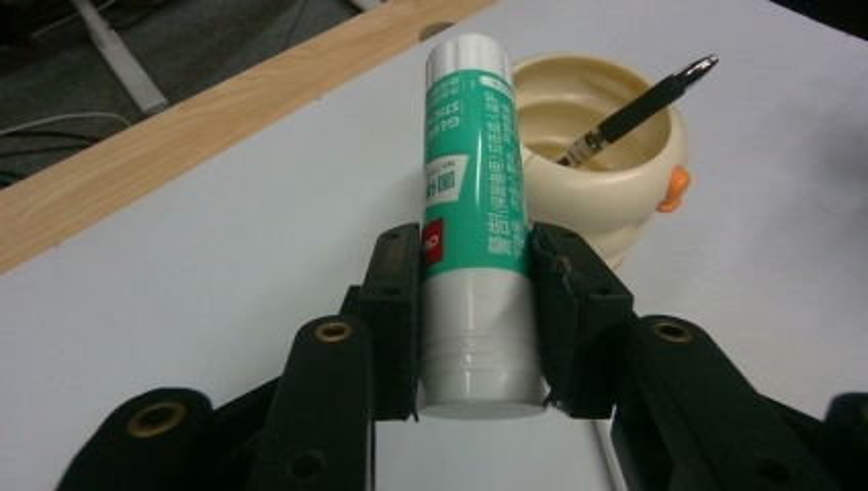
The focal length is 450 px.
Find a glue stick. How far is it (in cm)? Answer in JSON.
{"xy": [480, 381], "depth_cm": 8.2}
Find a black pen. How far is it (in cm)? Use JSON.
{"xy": [674, 86], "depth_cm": 19.2}
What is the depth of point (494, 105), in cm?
10.3
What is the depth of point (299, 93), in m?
0.384
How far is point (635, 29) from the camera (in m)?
0.404
